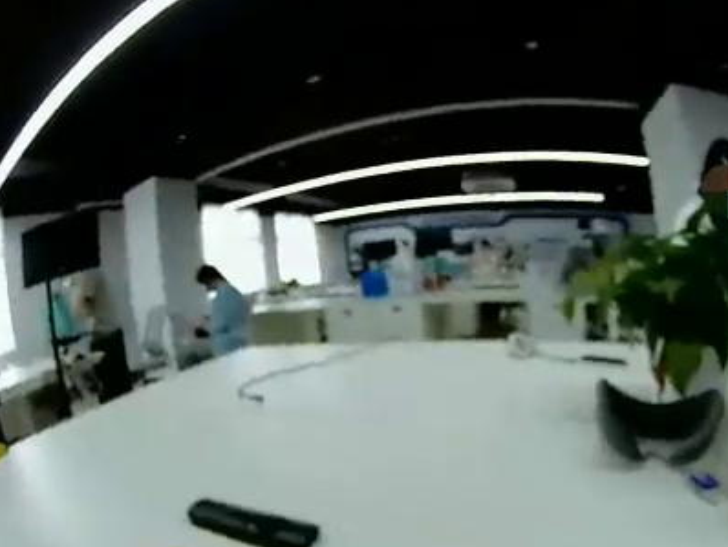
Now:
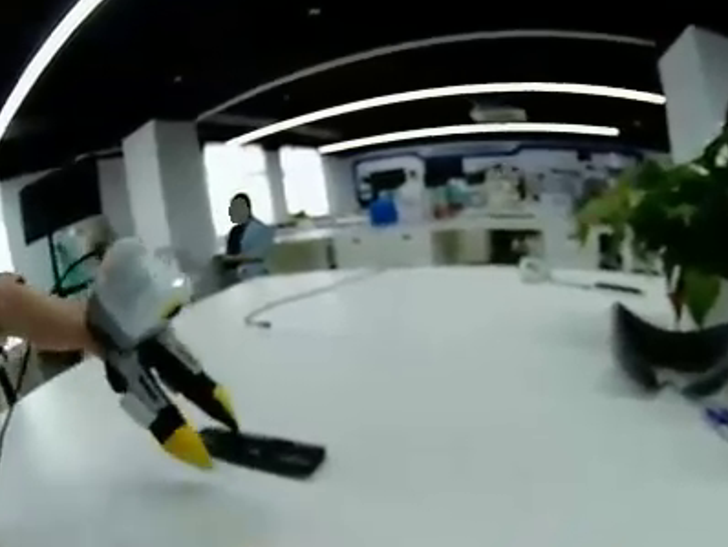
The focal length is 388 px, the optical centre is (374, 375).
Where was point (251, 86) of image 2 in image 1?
[250, 151]
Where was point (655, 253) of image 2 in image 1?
[639, 326]
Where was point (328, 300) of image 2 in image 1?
[320, 375]
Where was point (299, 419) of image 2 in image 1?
[292, 497]
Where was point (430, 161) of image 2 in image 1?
[421, 232]
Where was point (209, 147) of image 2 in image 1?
[206, 208]
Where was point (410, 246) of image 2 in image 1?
[400, 318]
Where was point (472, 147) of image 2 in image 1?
[462, 217]
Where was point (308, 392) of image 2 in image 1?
[301, 469]
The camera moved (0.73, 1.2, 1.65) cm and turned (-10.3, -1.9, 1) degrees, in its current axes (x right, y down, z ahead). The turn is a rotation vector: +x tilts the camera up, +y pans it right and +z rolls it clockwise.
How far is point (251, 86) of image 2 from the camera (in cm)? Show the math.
In image 1: (250, 151)
Lens distortion: too large to triangulate
Estimated depth ≈ 288.0 cm
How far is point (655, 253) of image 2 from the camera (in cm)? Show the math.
In image 1: (639, 326)
Lens distortion: too large to triangulate
Estimated depth ≈ 37.8 cm
